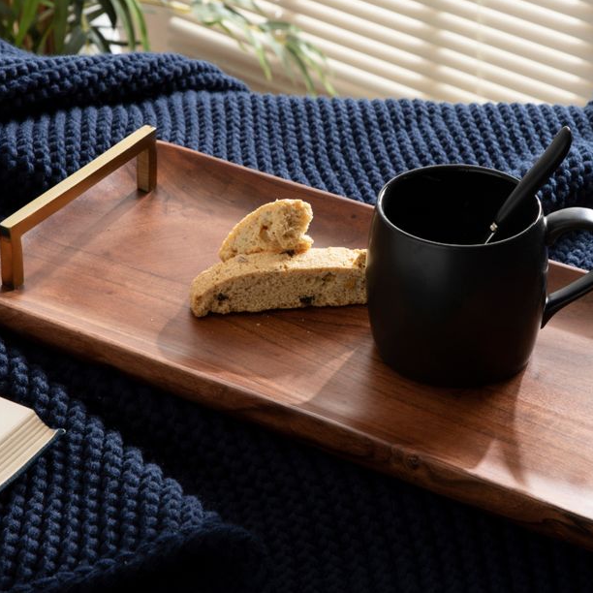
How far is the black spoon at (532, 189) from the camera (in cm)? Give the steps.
Edge pixels: (571, 131), (484, 243)
Real span across the line of sight ≈ 7.5 cm
Span in the image = √((571 - 484)² + (243 - 131)²) = 142 px
Focal length ≈ 2030 px
Depth = focal length × real span / span in the image = 2030 × 7.5 / 142 = 107.2 cm
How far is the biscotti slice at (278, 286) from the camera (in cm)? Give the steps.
Edge pixels: (190, 288), (365, 273)
Real span across the line of sight ≈ 10.1 cm
Span in the image = √((365 - 190)² + (288 - 273)²) = 176 px
Depth = focal length × real span / span in the image = 2030 × 10.1 / 176 = 116.5 cm
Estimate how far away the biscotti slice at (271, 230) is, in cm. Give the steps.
Edge pixels: (219, 249), (312, 240)
Real span across the line of sight ≈ 5.4 cm
Span in the image = √((312 - 219)² + (249 - 240)²) = 93 px
Depth = focal length × real span / span in the image = 2030 × 5.4 / 93 = 117.9 cm
